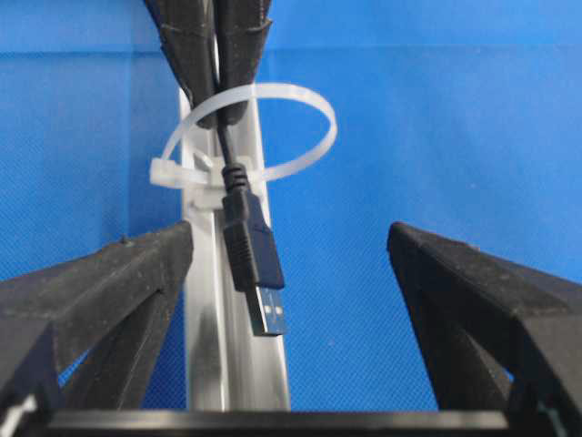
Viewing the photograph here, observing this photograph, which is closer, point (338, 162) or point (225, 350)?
point (225, 350)

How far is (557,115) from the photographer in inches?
10.06

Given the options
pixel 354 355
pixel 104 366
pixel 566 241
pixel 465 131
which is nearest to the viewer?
pixel 104 366

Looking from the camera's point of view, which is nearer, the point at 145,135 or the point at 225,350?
the point at 225,350

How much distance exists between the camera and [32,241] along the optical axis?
20.8 centimetres

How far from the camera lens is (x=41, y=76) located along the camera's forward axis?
24.6 cm

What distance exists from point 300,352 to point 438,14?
7.24 inches

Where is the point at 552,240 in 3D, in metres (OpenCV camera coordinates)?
(0.105, 0.010, 0.223)

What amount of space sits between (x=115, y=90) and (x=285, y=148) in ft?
0.254

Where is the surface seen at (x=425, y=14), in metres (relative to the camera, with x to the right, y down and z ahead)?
(0.071, -0.098, 0.282)

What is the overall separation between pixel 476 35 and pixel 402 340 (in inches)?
6.29

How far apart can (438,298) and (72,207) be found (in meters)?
0.148

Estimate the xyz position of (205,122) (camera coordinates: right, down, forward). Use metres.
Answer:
(-0.022, -0.027, 0.170)

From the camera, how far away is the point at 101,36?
0.853 feet

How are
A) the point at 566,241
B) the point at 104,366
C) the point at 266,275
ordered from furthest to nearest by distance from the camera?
1. the point at 566,241
2. the point at 266,275
3. the point at 104,366

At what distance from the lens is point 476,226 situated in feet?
0.734

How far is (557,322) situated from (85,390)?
8.5 cm

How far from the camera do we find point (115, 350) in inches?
4.79

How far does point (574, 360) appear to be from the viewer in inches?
2.97

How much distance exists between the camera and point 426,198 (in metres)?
0.228

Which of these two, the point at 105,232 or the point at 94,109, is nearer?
the point at 105,232

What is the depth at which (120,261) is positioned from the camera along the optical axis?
4.39 inches

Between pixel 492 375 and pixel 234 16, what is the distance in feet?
0.360
